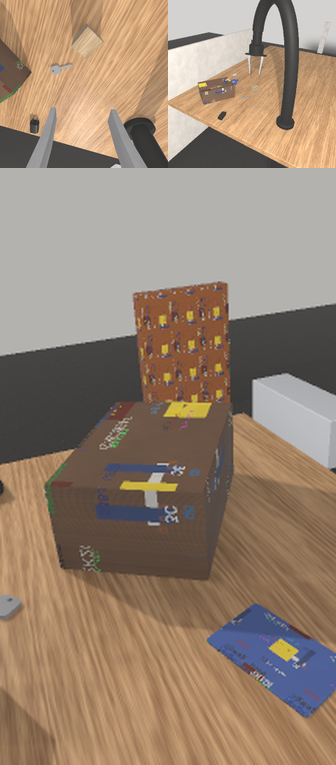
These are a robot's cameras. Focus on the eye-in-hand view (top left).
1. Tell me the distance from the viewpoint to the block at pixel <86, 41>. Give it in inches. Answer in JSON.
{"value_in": 7.4}
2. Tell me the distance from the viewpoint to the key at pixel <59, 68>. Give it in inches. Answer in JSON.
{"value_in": 10.1}
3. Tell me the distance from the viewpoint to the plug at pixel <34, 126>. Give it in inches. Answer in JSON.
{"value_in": 13.4}
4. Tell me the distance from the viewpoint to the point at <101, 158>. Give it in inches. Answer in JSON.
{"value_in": 86.1}
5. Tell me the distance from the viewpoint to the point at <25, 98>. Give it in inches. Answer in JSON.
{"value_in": 12.1}
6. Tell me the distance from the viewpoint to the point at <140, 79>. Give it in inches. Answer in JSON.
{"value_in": 11.2}
